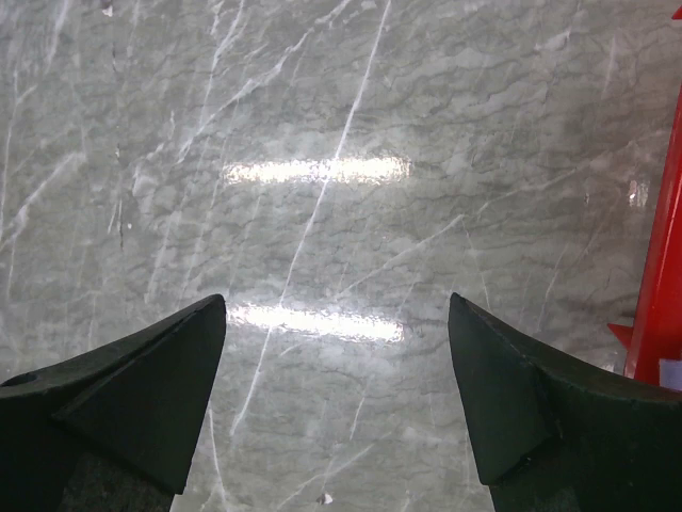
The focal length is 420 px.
[INFO] depth order the point at (280, 210) vs the point at (553, 315) - farther: The point at (280, 210)
[INFO] the point at (603, 294) or the point at (559, 380) farther away: The point at (603, 294)
[INFO] farther object (the point at (586, 189) | the point at (320, 196)): The point at (320, 196)
[INFO] distance camera to the point at (550, 317): 22.4 centimeters
[INFO] straight-line distance the point at (320, 196) to the point at (553, 315): 15.0 centimeters
[INFO] the point at (280, 210) → the point at (559, 380) length: 22.2 centimeters
